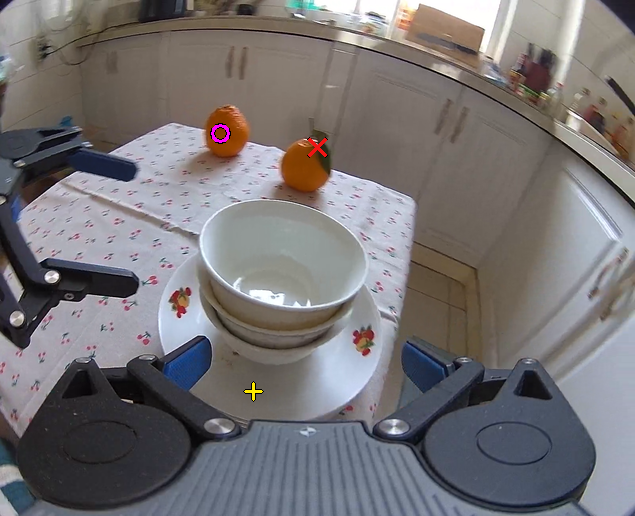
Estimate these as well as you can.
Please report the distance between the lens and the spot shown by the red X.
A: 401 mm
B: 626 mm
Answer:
A
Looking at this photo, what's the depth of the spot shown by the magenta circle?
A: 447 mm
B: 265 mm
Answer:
A
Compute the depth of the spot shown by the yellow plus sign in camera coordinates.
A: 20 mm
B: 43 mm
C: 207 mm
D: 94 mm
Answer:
C
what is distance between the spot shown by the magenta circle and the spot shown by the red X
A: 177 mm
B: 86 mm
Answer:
A
